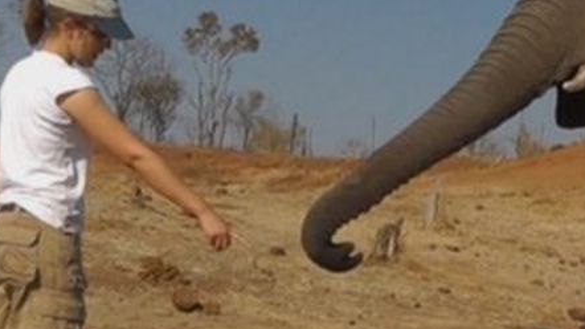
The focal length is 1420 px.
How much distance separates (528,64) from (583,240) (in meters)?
14.8

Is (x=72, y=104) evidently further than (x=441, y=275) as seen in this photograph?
No

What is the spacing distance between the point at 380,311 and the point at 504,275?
3.95 m

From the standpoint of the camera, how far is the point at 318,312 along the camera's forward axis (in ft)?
36.0

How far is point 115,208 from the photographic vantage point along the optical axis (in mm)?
14359

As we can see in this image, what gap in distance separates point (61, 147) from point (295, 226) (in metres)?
12.5

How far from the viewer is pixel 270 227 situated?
652 inches

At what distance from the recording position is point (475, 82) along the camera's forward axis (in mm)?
5303

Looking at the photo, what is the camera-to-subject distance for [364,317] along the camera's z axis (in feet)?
36.3

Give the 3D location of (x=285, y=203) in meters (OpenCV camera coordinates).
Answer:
(-0.11, 0.58, 21.10)

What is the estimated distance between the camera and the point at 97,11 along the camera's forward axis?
4.78 m

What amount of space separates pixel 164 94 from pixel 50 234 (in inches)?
2259

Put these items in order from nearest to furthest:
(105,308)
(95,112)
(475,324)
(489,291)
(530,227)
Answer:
1. (95,112)
2. (105,308)
3. (475,324)
4. (489,291)
5. (530,227)

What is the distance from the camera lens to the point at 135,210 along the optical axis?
47.7 feet

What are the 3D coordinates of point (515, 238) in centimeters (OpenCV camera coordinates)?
(294, 97, 1865)

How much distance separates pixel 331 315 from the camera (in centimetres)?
1093

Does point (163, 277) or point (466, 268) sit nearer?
point (163, 277)

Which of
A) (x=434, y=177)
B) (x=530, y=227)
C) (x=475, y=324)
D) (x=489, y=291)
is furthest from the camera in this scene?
(x=434, y=177)

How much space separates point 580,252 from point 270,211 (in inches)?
163

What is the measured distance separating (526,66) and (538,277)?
34.0 feet

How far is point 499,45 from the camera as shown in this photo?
17.8 ft

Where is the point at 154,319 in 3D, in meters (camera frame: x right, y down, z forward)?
(-0.94, 1.05, 9.73)

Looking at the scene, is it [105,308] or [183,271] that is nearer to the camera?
[105,308]
